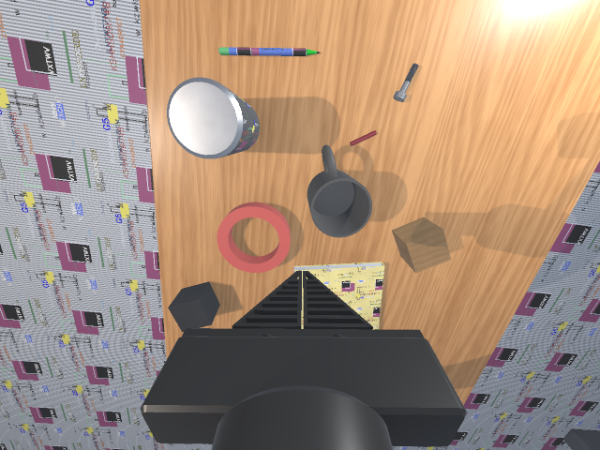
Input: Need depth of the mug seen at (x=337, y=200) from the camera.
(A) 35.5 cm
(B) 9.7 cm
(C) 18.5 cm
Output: (A) 35.5 cm
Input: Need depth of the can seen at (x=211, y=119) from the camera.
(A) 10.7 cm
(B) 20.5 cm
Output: (B) 20.5 cm
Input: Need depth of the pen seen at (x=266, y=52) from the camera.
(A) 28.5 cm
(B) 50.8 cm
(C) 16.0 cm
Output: (A) 28.5 cm
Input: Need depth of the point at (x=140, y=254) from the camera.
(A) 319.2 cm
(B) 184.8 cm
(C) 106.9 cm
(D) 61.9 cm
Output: (C) 106.9 cm
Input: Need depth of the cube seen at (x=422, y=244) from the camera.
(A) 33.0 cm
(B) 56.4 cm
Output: (A) 33.0 cm
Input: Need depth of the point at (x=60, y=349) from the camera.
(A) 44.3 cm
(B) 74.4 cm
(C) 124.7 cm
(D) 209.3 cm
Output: (C) 124.7 cm
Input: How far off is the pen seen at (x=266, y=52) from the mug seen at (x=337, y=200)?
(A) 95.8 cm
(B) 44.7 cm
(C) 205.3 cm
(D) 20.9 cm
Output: (D) 20.9 cm
